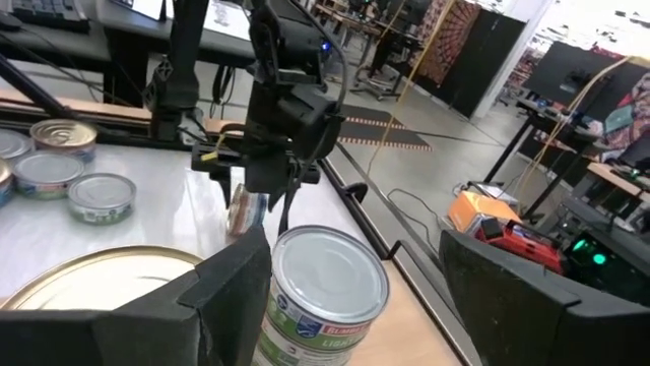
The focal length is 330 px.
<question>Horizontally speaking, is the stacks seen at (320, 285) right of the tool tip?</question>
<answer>no</answer>
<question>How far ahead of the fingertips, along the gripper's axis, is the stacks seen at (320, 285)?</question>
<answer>7.9 centimeters</answer>
